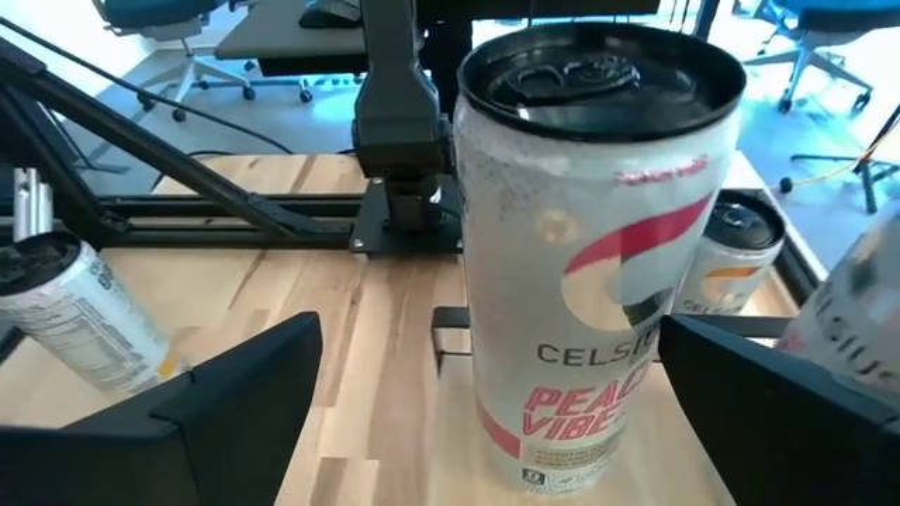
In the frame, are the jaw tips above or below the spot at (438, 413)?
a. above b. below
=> a
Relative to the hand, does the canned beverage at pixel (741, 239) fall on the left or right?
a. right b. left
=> a
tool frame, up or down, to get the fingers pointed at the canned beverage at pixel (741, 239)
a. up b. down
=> b
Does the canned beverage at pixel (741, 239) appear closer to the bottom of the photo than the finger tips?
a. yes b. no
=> b
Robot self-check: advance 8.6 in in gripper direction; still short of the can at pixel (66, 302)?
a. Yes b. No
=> b
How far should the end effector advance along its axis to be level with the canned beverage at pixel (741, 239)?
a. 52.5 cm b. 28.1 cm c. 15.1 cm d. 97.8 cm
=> c
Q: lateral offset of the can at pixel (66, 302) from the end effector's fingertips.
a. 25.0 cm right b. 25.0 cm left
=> b
